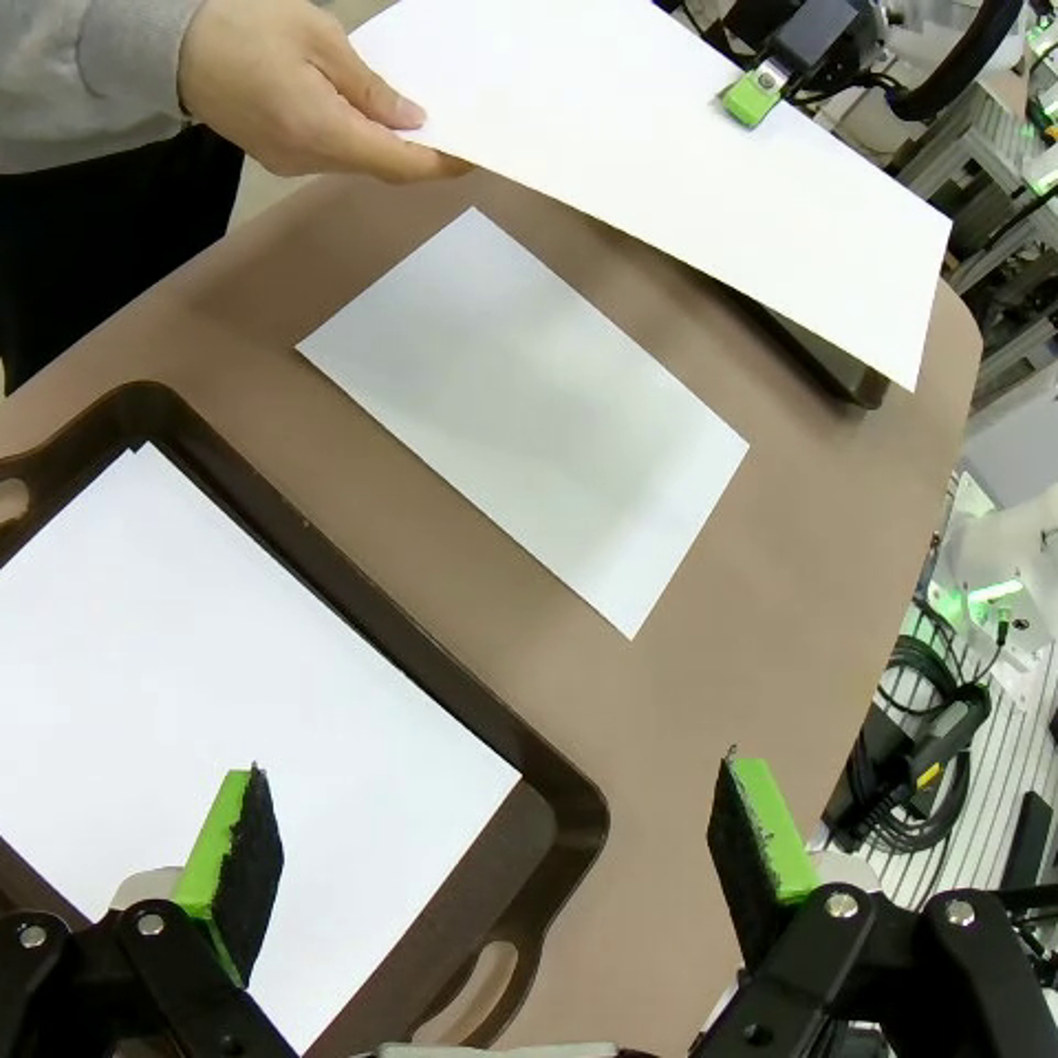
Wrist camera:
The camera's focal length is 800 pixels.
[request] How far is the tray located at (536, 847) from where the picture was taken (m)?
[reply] 0.440 meters
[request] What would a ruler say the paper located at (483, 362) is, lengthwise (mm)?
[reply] 292 millimeters
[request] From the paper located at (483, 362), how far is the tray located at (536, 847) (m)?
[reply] 0.325 meters
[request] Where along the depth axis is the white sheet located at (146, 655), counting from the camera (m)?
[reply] 0.403 meters
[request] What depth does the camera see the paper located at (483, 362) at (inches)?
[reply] 21.7 inches
